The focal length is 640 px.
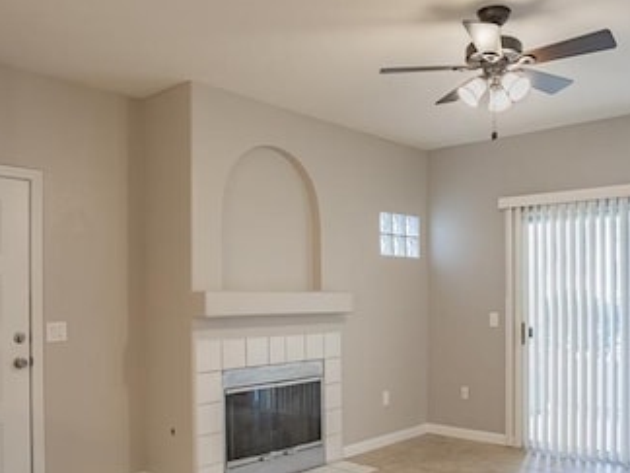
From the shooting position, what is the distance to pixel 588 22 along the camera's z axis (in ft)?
10.7

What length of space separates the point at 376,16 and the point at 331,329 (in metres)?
2.64

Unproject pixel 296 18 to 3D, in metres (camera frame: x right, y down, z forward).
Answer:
(-0.08, -1.09, 3.34)

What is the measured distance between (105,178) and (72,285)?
77cm

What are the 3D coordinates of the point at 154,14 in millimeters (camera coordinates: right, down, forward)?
(-783, -1088, 3342)

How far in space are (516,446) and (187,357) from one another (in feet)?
9.69

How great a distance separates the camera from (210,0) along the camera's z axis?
318cm

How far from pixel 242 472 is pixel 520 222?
305 centimetres

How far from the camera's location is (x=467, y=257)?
5.85m

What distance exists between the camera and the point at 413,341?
5959 mm

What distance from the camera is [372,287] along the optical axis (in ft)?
18.3

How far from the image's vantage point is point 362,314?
18.0 feet

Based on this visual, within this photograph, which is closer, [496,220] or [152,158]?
[152,158]

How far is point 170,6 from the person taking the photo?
3250 mm

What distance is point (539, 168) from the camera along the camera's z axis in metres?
5.39

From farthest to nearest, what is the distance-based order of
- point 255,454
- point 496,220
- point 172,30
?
point 496,220 > point 255,454 > point 172,30

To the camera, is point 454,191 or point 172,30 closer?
point 172,30

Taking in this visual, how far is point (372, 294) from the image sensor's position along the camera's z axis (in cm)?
558

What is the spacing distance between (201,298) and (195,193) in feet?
2.28

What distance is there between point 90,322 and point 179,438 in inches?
38.7

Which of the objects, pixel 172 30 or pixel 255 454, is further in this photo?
pixel 255 454

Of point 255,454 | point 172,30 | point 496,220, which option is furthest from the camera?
point 496,220

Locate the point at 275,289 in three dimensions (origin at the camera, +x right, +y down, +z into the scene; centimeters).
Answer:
(-29, 41, 492)
